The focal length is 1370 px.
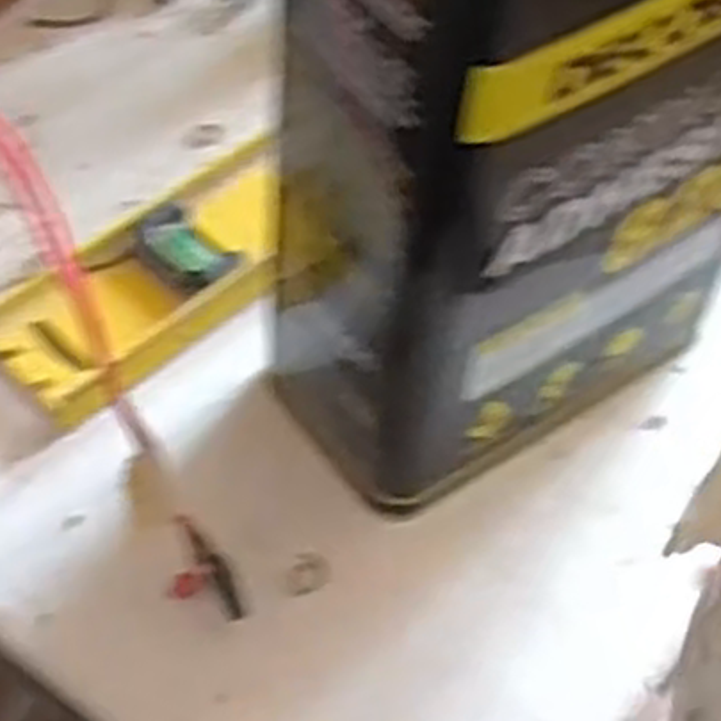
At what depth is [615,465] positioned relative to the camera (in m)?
0.502

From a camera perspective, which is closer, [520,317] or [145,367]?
[520,317]

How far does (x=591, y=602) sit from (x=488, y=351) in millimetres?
106

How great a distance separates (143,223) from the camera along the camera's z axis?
54.0cm

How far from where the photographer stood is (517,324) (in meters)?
0.424

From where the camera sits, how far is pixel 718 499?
12.74 inches

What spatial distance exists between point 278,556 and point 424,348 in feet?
0.334

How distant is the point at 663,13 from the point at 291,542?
23.0cm

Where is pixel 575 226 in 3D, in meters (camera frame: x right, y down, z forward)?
(0.063, -0.039, 0.398)

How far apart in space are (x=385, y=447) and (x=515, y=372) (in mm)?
50

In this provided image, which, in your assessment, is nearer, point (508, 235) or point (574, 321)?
point (508, 235)

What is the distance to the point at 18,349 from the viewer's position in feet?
1.659

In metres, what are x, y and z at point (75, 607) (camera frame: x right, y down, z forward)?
(-0.093, 0.081, 0.448)

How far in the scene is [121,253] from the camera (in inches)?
20.97

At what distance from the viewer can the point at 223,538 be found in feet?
1.605

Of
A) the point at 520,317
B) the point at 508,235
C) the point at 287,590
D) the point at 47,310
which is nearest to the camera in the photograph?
the point at 508,235

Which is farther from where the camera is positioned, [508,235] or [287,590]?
[287,590]

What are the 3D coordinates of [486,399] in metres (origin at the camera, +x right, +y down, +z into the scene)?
(0.042, 0.013, 0.454)

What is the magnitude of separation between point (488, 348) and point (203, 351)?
15.7 centimetres

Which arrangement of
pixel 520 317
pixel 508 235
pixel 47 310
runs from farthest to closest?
pixel 47 310, pixel 520 317, pixel 508 235

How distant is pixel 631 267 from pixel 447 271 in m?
0.084

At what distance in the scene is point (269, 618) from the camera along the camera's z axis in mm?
462

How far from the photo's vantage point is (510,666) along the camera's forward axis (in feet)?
1.511
